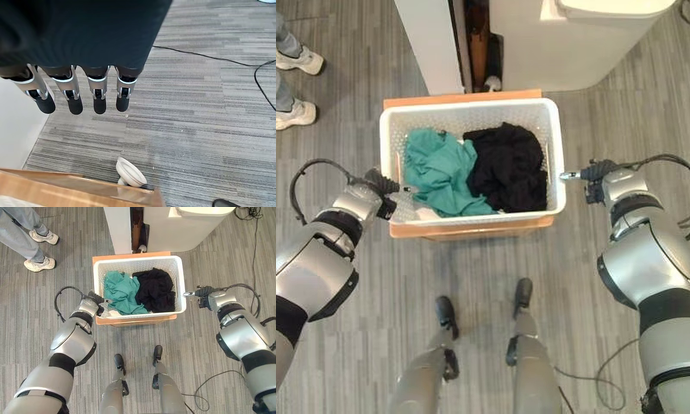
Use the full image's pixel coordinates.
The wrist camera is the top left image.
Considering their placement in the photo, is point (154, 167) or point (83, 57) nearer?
point (83, 57)

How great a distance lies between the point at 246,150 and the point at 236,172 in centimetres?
10.0

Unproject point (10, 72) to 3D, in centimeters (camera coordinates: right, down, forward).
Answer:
(-7.0, -2.2, 7.9)

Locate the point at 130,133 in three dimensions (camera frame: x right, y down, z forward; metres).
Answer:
(-0.003, 0.125, 0.715)

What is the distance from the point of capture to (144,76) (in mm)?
807

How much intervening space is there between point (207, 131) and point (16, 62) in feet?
2.238

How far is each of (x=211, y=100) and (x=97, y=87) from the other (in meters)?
0.664

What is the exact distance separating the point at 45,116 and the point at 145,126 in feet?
1.710

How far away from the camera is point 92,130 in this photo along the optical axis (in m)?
0.718

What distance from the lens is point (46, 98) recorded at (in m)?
0.135

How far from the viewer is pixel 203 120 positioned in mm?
629

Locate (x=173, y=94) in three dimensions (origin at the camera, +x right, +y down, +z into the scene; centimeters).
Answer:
(21.8, -8.1, 71.2)

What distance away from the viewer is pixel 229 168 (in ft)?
1.786

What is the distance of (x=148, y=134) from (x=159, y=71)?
368 millimetres

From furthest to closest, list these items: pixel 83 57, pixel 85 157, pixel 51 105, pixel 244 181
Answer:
pixel 85 157, pixel 244 181, pixel 51 105, pixel 83 57

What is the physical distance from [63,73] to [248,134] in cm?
71.9

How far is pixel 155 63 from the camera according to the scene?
2.662 feet

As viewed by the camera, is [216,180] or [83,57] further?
[216,180]

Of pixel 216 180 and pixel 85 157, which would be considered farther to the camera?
pixel 85 157

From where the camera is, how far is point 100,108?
0.555ft

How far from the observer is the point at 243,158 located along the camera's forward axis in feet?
1.776

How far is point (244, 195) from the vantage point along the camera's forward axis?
50.6 cm

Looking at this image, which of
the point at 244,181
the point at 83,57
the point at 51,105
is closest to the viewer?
the point at 83,57
